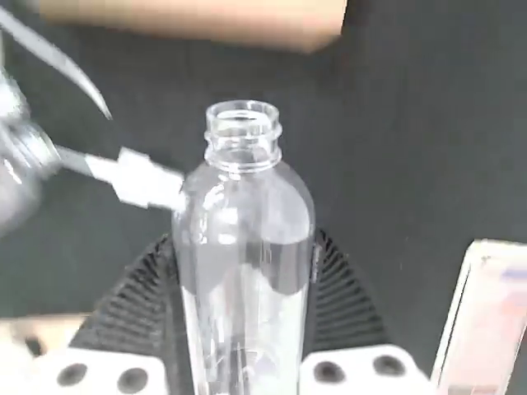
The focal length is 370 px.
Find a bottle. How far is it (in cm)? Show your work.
Location: (244, 224)
Edges: (175, 247), (312, 247)
Apparent size = 312 - 175 = 137 px
Physical size ~ 4.3 cm
Depth = focal length * physical size / apparent size = 370 * 4.3 / 137 = 11.6 cm
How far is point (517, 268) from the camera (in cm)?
29.4
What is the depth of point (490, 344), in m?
0.305
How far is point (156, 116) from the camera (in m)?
0.224
